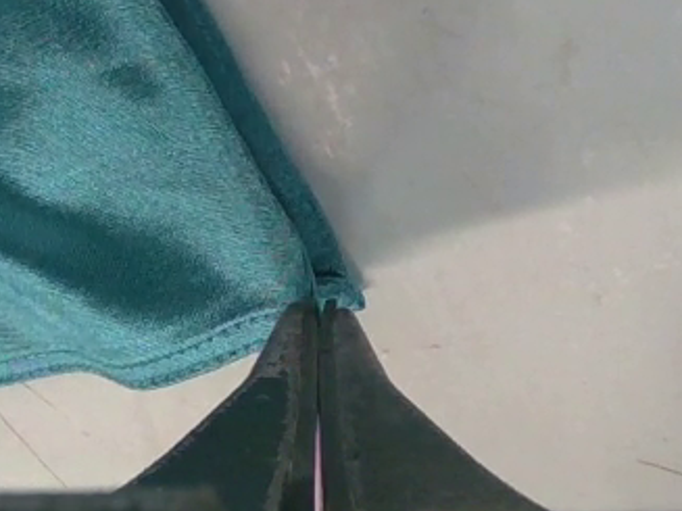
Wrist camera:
Which has the lower depth value, point (401,432) or point (157,69)? Tell me briefly.
Point (401,432) is the nearer one.

Estimate the depth separation of point (658,414) relative to point (472,84). Tell me briefly.
Looks like 1.5 inches.

Could you estimate how far point (341,51) is from the camera? Tell me briefly.
It's roughly 5.0 inches from the lens.

Looking at this photo, what's the depth of point (261,418)? Tell me briefly.
Approximately 3.8 inches.

Let me know the depth of point (178,207). Tell me briefly.
It's roughly 6.0 inches from the lens.

